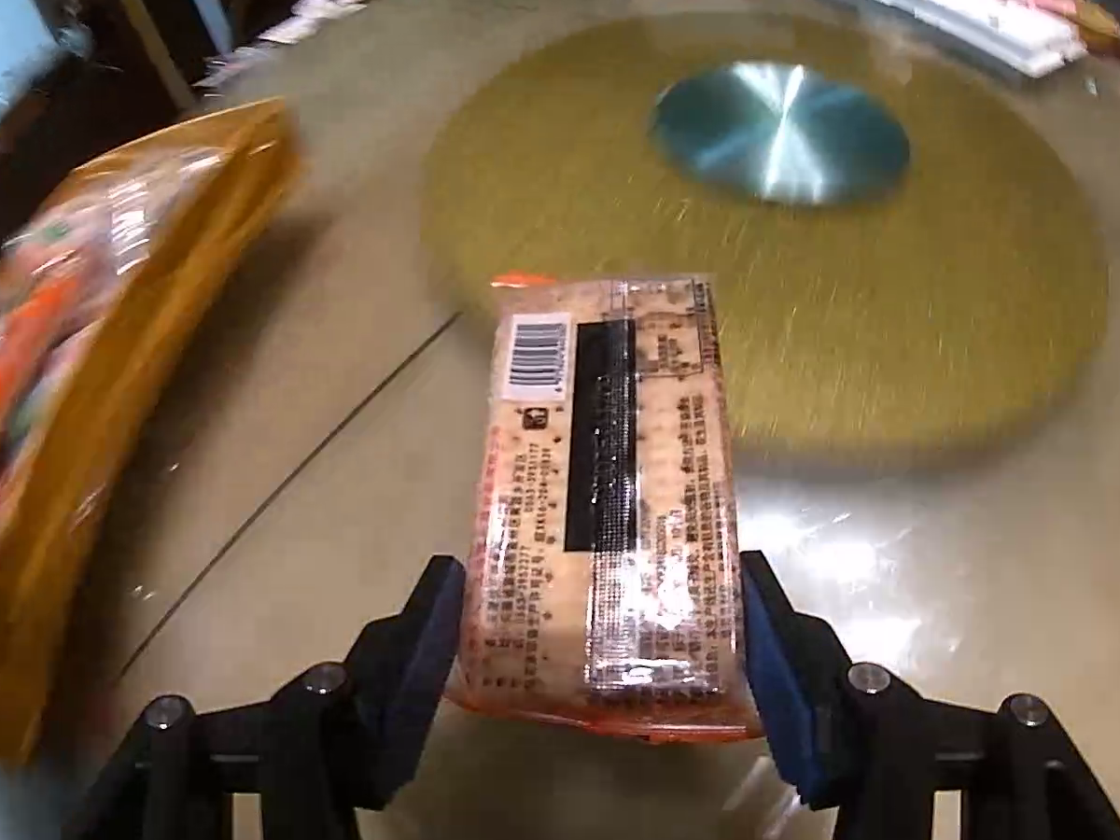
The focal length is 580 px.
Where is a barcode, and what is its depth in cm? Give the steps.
Position in the image: (539, 338)
Edge pixels: (509, 353), (568, 359)
Apparent span = √((568 − 509)² + (359 − 353)²) = 59 px
Real span ≈ 1.4 cm
Distance = focal length × real span / apparent span = 580 × 1.4 / 59 = 13.8 cm
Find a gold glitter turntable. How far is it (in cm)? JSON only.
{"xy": [922, 316], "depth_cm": 16.8}
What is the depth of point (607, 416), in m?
0.12
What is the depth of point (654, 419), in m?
0.12
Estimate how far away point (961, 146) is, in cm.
21.2
